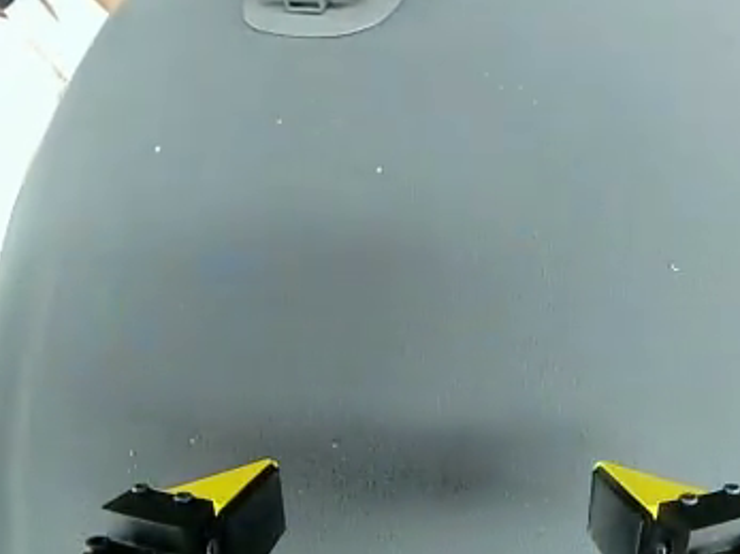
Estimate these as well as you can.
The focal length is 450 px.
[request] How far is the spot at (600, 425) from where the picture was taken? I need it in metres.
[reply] 0.13 metres
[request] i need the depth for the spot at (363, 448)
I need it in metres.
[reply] 0.14 metres
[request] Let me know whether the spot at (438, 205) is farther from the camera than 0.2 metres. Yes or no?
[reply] no
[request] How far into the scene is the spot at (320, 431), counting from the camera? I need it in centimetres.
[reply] 14 centimetres
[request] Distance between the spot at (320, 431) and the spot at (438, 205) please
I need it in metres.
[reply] 0.09 metres
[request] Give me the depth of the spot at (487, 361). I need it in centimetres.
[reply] 14 centimetres
